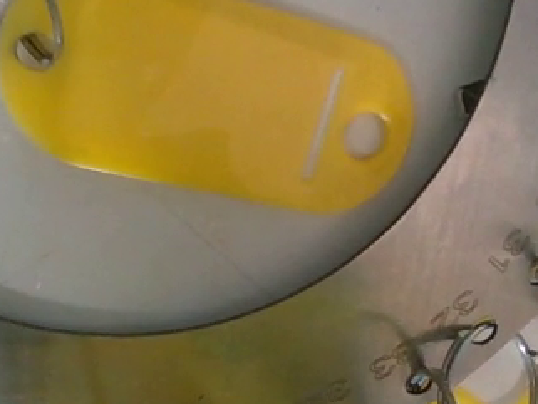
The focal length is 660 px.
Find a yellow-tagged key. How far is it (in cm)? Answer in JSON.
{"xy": [193, 84], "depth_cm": 7.4}
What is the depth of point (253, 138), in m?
0.078
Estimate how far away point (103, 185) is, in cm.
7.9
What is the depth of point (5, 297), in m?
0.081
